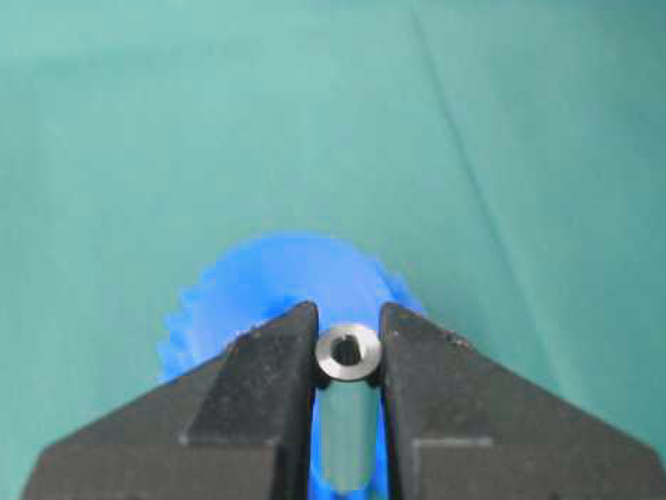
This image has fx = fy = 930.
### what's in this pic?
A blurry close-up of dark gripper fingers around a small pale ring with a dark center, in front of a round blue object on a green surface.

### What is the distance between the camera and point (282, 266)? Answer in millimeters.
266 mm

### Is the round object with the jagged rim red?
No, it's blue.

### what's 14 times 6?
It's 84.

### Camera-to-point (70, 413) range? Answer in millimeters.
289 mm

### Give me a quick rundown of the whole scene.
A wrist or gripper camera looks down at a plain green surface that resembles cloth, with a crease running along it on the right. A round blue object with a jagged rim sits on it, partly hidden by two dark gripper fingers. Between the fingers is a small pale ring with a dark center, and the view is fairly blurry.

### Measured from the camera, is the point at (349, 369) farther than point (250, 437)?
yes

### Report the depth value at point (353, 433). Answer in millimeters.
149 mm

